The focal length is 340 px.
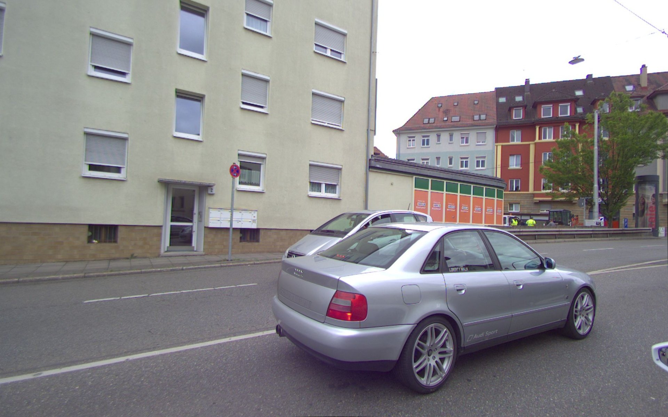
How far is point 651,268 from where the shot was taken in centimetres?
906

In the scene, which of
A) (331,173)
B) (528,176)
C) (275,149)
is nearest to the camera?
(275,149)

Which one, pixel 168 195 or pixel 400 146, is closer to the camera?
pixel 168 195

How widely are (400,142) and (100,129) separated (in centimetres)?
4691

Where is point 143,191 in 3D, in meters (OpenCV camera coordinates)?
(-6.14, -0.60, 10.88)

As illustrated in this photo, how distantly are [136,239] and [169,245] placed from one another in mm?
1062

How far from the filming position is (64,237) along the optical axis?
9831 millimetres

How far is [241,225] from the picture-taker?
12847 millimetres

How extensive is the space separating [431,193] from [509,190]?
34.9 m

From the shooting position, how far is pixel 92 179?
10.2 meters

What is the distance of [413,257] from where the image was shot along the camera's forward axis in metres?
3.99

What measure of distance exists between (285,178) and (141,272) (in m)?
6.30

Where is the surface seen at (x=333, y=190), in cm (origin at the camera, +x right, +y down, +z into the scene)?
(-15, -84, 1503)

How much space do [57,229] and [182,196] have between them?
6.33m

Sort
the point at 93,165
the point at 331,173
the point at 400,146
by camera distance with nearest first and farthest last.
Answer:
the point at 93,165
the point at 331,173
the point at 400,146

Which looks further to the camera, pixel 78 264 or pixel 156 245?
pixel 156 245

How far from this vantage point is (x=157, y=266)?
30.1 feet

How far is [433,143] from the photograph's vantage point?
51.4m

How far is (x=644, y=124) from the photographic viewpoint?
23.5m

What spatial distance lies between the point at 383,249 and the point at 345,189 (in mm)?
12237

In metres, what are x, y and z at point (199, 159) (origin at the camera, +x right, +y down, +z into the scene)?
(-4.69, -1.69, 11.77)

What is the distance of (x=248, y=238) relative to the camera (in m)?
13.0
